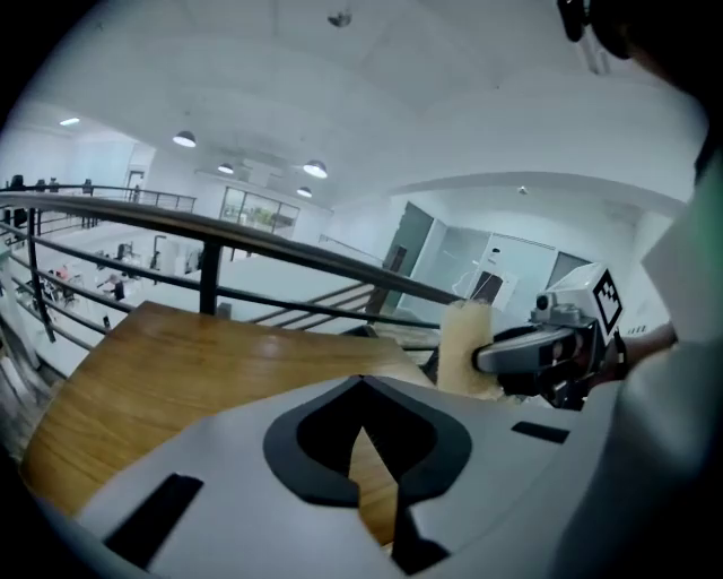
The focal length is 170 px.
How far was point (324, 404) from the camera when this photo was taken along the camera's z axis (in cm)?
7.1

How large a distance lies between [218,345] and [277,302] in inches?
10.14

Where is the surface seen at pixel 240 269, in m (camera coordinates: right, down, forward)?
(-1.356, -0.234, 1.708)

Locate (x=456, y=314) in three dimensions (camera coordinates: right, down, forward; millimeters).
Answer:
(94, 24, 153)

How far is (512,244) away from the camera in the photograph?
2.462 m

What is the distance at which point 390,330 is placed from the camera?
2898mm

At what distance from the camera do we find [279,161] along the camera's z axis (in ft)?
15.130

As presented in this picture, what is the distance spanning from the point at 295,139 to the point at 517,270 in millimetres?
5792

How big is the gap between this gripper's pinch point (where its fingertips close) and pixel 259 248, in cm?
52.7

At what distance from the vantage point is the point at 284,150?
13.064ft

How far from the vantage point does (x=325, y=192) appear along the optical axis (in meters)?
5.450

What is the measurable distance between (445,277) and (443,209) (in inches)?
63.38

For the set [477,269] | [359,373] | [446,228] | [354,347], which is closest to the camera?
[359,373]

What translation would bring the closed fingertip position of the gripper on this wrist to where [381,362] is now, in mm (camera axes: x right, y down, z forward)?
(70, 209, 483)

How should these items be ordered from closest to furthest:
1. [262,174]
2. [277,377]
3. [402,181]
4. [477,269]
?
1. [277,377]
2. [402,181]
3. [477,269]
4. [262,174]

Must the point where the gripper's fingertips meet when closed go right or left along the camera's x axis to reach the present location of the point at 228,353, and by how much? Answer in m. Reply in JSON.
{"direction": "left", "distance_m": 0.348}

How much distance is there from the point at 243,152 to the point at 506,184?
6.759m

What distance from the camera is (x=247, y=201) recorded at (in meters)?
5.342

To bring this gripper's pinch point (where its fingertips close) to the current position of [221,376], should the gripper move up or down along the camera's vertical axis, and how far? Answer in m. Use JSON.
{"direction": "down", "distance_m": 0.141}

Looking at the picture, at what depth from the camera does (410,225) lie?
3.551 m

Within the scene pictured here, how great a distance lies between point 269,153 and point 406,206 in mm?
4669

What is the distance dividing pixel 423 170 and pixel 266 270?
2380 mm

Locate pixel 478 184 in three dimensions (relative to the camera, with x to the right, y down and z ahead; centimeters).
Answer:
(126.5, -112.7, 144.5)

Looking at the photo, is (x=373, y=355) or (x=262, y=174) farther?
(x=262, y=174)

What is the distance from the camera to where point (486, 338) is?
138mm

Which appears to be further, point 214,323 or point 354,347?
point 354,347
